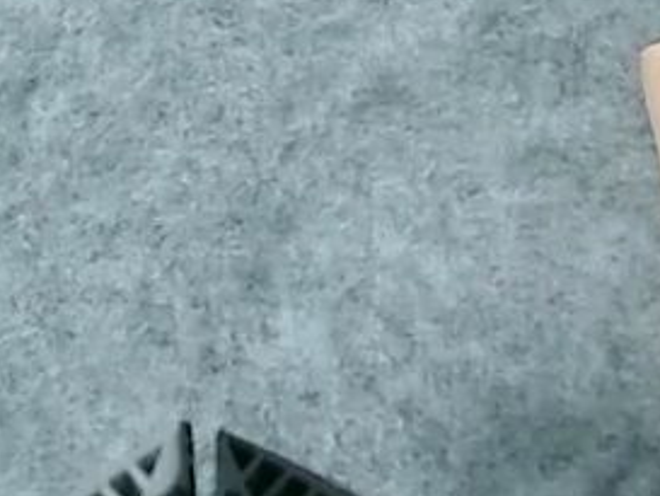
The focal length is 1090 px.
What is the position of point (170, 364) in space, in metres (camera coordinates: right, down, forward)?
(-0.030, 0.022, 0.202)

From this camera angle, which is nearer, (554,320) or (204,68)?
(554,320)

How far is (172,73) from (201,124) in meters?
0.016

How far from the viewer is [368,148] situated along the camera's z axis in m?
0.208

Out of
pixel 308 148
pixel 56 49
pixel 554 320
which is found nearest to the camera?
pixel 554 320

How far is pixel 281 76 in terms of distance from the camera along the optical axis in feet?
0.730

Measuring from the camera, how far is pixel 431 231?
19.7cm

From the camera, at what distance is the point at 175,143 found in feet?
0.734

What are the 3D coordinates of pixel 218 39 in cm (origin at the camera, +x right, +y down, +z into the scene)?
(-2.4, -4.4, 23.2)

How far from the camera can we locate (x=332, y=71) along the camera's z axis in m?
0.219

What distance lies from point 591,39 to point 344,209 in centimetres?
5.5

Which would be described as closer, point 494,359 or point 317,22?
point 494,359

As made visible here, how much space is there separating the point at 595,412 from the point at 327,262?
56 millimetres

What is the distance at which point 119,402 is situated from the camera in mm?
202

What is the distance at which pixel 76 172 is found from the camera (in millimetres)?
229

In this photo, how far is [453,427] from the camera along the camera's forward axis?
180 mm

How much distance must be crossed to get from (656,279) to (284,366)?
0.215 ft

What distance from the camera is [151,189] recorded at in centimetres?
22.1

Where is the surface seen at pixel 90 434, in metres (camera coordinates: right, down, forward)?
(-0.044, 0.035, 0.201)

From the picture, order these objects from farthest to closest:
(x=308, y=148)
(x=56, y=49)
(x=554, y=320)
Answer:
(x=56, y=49) > (x=308, y=148) > (x=554, y=320)

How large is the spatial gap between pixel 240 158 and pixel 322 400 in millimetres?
55

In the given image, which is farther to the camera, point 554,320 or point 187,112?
point 187,112

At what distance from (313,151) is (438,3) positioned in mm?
39
